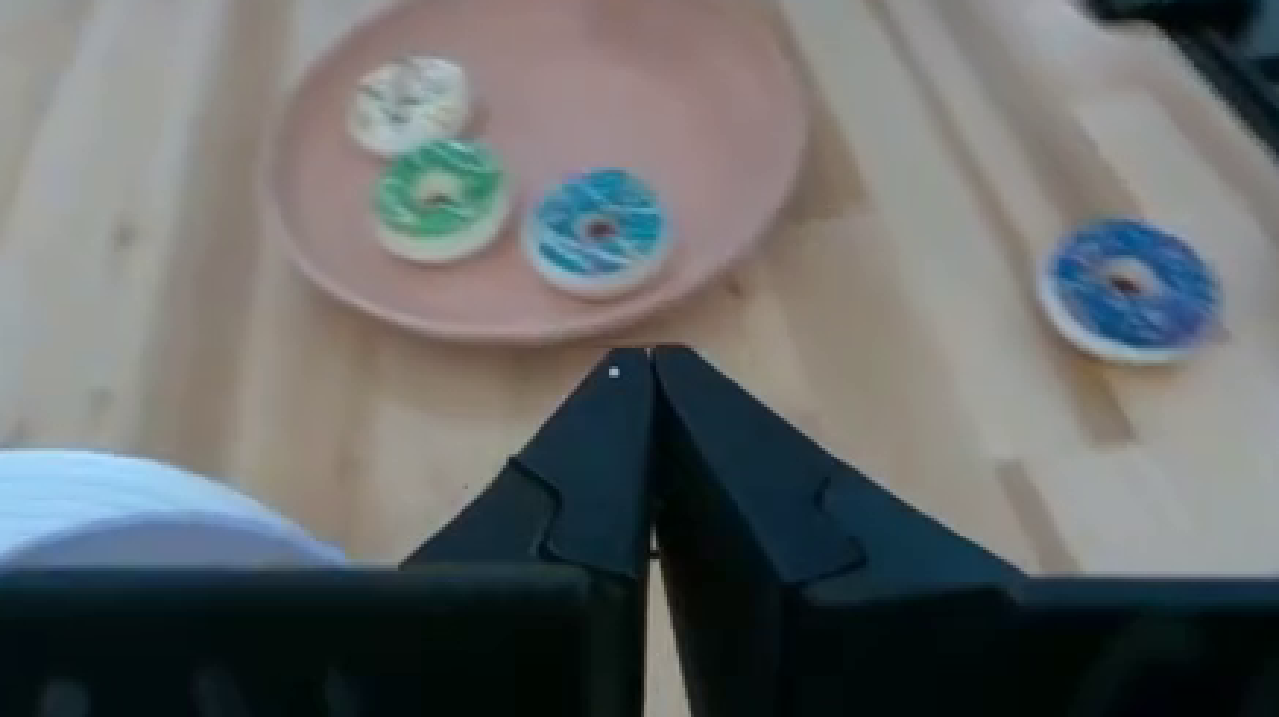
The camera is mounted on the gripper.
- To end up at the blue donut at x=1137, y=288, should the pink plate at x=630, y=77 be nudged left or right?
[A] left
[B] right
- [B]
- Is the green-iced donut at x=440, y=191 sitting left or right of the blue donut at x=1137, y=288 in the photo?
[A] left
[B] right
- [A]
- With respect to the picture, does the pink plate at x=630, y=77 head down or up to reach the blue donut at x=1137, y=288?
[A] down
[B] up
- [A]
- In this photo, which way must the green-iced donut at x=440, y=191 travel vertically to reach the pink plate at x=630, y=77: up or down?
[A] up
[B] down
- [A]
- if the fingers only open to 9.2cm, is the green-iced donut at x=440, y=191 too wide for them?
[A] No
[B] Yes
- [A]
